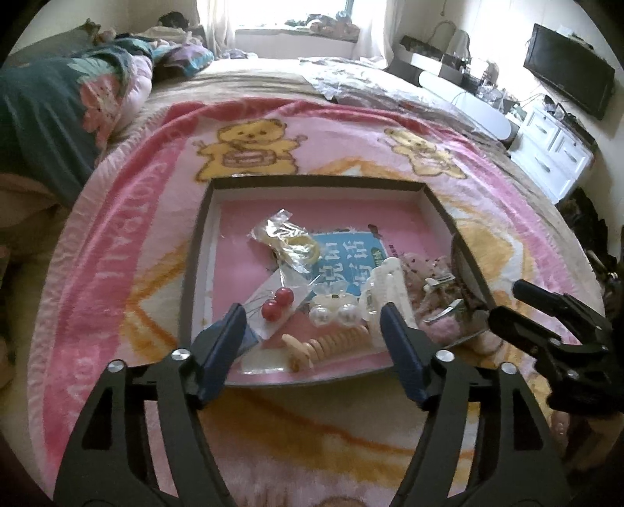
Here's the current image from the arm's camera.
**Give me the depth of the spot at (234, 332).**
Maybe 10.0 cm.

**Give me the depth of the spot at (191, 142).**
Maybe 38.3 cm.

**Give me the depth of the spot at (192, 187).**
Maybe 30.4 cm.

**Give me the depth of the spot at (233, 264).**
Maybe 23.8 cm.

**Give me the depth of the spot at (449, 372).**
Maybe 6.5 cm.

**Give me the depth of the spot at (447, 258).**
Maybe 27.2 cm.

